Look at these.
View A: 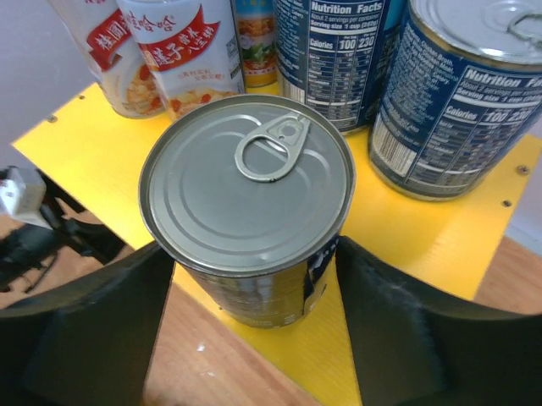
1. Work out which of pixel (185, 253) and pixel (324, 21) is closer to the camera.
It looks like pixel (185, 253) is nearer.
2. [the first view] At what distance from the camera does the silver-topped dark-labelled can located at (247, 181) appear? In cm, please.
10.7 centimeters, roughly.
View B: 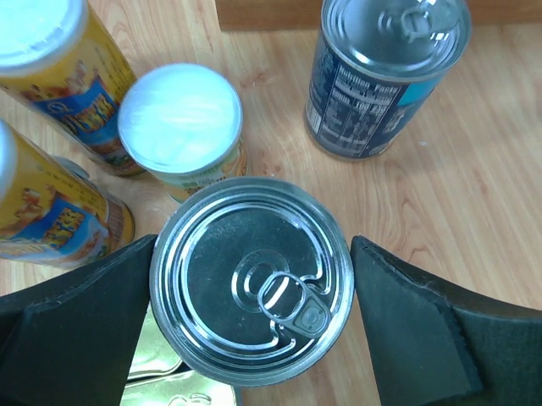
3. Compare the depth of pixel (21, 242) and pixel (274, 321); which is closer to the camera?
Pretty sure it's pixel (274, 321).
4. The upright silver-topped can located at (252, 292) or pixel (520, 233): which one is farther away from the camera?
Pixel (520, 233) is farther.
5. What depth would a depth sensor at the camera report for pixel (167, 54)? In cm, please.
It's roughly 31.5 centimeters from the lens.
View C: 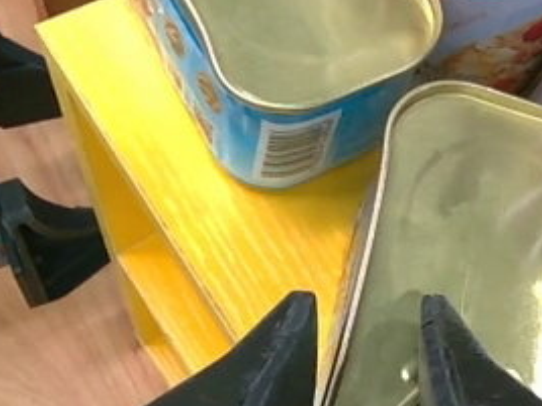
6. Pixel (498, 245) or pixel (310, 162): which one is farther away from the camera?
Looks like pixel (310, 162).
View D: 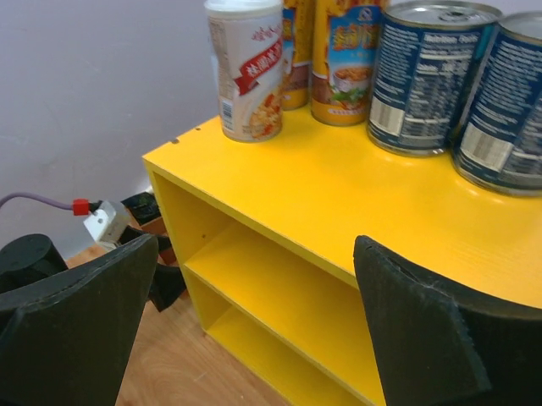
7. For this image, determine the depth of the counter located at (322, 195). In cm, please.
Approximately 26.9 centimeters.
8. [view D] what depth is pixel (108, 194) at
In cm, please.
I'd say 74.9 centimeters.
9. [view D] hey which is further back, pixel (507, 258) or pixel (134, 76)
Pixel (134, 76), I'd say.
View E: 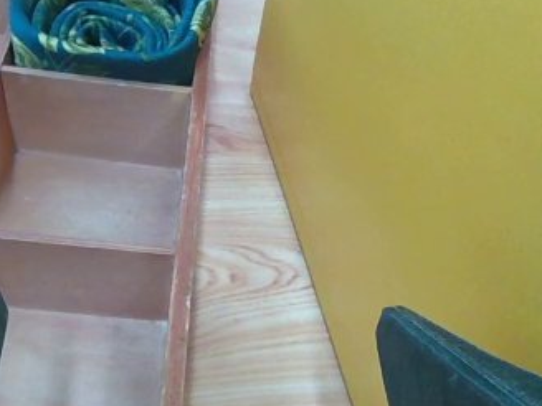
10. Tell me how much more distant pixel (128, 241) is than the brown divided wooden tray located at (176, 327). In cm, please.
Something like 7.1 centimeters.
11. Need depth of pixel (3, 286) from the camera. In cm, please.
23.1 centimeters from the camera.
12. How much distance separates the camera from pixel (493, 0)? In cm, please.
Maybe 15.1 centimeters.
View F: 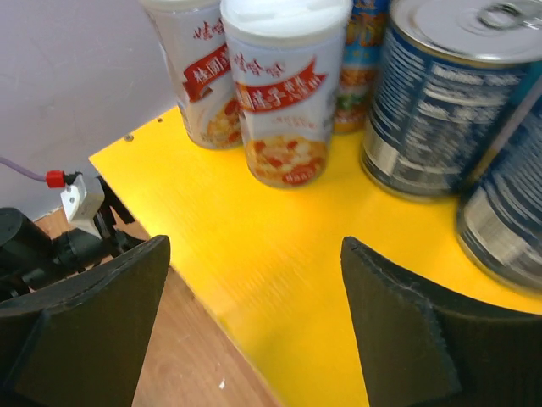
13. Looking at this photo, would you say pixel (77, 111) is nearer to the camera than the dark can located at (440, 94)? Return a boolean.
False
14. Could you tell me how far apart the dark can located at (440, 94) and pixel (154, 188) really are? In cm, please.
Just about 20.2 centimeters.
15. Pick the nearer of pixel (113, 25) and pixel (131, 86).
Pixel (113, 25) is closer.
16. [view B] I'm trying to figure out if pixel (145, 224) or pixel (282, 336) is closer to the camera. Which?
Looks like pixel (282, 336).
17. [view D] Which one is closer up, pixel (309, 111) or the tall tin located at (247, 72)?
The tall tin located at (247, 72), by the look of it.
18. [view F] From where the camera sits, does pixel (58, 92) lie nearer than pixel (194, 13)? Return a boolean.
False
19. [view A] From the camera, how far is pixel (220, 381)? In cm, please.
About 48.4 centimeters.
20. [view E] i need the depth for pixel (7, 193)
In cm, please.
Around 27.6 centimeters.
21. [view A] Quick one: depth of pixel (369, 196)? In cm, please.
Close to 22.8 centimeters.
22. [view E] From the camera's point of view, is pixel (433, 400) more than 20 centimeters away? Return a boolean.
False
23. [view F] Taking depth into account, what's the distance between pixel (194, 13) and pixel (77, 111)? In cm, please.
Roughly 57.0 centimeters in a straight line.
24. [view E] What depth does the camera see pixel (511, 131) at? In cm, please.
Looks like 14.7 centimeters.
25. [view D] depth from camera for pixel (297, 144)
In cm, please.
The camera is 32.9 centimeters from pixel (297, 144).
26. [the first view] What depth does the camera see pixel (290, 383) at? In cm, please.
Pixel (290, 383) sits about 47.8 centimeters away.
